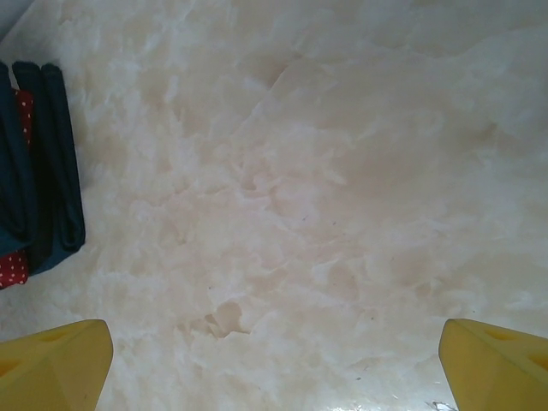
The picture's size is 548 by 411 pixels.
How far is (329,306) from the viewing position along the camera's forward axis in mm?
223

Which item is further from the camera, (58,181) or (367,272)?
(58,181)

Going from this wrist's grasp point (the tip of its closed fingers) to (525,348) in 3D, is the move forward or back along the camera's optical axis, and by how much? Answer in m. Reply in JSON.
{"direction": "back", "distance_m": 0.021}

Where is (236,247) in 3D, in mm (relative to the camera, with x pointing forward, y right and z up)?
(262, -29, -29)

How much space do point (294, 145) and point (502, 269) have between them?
0.468 feet

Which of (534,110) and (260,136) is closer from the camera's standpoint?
(534,110)

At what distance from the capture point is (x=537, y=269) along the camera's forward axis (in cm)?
16.5

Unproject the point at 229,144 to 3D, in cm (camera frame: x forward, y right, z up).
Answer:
(26.5, -3.5, 5.1)

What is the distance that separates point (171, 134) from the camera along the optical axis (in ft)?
0.981

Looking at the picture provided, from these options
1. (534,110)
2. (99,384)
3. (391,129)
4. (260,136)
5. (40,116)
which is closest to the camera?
(99,384)

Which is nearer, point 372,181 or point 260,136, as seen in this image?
point 372,181

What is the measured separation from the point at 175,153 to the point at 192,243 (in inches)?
3.19

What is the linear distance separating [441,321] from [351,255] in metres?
0.062

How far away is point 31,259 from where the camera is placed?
1.174 ft

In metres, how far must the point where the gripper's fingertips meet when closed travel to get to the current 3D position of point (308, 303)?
0.142

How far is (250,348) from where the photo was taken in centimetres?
25.7

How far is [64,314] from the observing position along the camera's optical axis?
15.85 inches

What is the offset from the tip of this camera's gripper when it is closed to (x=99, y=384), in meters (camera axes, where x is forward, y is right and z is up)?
(-0.004, -0.047, -0.012)

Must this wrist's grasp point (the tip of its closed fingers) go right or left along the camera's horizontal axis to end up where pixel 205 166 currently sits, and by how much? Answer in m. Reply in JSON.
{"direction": "left", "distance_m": 0.057}

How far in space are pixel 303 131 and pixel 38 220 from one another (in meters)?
0.287

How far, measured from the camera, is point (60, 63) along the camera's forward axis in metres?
0.399

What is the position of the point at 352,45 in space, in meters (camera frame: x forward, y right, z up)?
(0.212, 0.049, 0.103)

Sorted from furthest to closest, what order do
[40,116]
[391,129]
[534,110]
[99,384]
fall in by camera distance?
[40,116], [391,129], [534,110], [99,384]

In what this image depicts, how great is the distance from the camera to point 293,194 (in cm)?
23.6

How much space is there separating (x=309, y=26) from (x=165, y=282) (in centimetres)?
24.1

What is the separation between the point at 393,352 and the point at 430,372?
0.022 m

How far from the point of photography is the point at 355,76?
0.693ft
